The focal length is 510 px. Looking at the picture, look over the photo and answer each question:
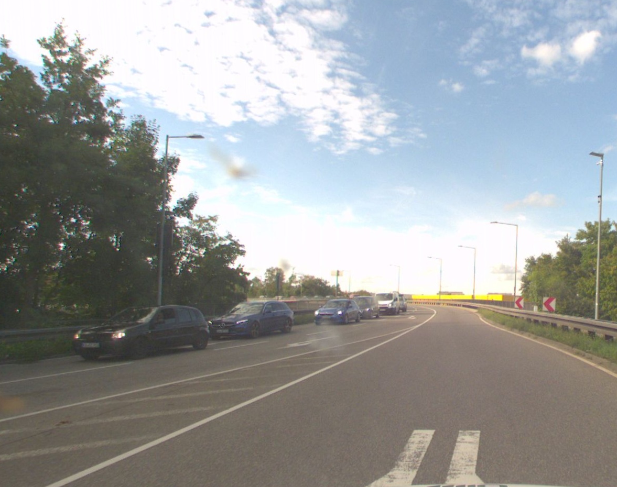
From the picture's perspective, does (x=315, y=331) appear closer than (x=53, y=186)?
No

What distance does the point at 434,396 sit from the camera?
7.29 m

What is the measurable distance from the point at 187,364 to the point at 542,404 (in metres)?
8.93

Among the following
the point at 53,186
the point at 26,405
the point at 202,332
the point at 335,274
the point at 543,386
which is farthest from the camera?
the point at 335,274

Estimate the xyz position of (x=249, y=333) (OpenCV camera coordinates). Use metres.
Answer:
(-2.02, 3.44, 20.82)

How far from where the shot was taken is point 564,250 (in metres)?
42.3

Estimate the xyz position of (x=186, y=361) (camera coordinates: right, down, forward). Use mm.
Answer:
(-2789, 2898, 13754)

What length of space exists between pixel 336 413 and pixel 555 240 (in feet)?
140

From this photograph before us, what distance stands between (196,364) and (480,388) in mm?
7328

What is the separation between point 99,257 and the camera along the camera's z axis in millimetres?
24700

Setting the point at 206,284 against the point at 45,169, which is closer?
the point at 45,169

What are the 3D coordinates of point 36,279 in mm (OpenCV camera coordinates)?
(-8825, 1370, 21056)

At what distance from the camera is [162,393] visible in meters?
9.06

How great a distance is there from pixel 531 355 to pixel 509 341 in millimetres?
3890

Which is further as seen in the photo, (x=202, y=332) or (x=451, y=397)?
(x=202, y=332)

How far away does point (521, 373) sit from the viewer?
8.86 meters

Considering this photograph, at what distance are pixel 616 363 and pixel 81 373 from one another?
11062mm

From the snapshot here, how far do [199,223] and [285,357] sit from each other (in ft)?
66.8

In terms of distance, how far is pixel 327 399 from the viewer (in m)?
7.54

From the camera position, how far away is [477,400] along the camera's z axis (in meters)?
6.75

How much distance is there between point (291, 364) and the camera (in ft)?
39.5

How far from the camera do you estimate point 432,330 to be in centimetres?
2149

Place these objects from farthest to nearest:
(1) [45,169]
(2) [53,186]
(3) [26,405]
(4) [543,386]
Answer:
(2) [53,186]
(1) [45,169]
(3) [26,405]
(4) [543,386]
